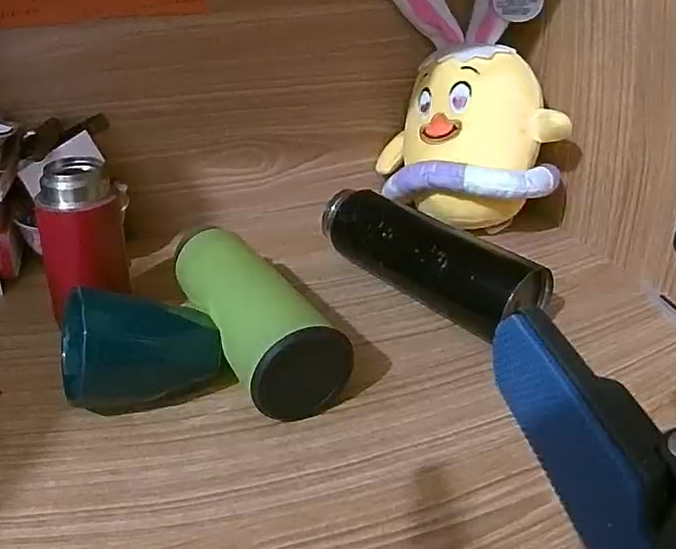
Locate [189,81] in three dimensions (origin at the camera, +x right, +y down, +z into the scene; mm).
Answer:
(-142, -185, 561)

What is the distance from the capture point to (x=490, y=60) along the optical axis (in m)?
0.544

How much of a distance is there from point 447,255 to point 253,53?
0.289m

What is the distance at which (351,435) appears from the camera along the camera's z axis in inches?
14.22

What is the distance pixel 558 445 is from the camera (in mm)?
95

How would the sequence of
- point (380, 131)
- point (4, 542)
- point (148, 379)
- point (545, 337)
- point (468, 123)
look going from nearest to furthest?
point (545, 337) < point (4, 542) < point (148, 379) < point (468, 123) < point (380, 131)

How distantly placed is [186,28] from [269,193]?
194 mm

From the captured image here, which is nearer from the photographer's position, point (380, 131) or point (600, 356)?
point (600, 356)

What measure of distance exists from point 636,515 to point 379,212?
44.0cm

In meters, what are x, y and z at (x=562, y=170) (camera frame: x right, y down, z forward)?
(0.229, -0.095, 0.590)

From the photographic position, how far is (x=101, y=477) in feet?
1.030

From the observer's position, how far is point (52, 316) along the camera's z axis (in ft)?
1.485

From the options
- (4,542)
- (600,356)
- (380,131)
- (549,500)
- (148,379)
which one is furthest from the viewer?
(380,131)

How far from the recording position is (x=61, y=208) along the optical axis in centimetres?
37.4

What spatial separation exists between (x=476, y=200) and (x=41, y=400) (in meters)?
0.390

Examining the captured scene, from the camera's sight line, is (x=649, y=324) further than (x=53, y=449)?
Yes

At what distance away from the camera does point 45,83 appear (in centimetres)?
51.0

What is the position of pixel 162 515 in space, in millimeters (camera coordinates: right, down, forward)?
(-85, 129, 296)

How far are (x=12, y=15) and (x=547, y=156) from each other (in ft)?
1.789

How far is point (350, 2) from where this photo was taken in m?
0.583

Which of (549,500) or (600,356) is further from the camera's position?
(600,356)

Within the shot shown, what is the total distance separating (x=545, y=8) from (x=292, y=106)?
281 mm

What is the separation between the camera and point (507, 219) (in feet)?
1.908
